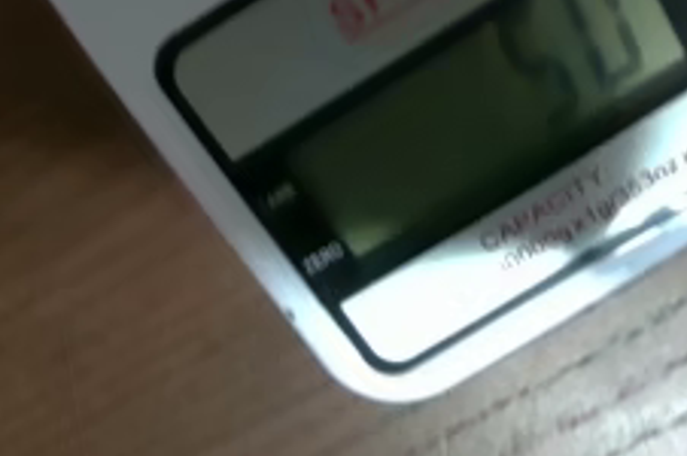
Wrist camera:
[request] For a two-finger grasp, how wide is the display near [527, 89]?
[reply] About 22mm.
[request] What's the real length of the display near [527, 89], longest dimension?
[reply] About 52mm.
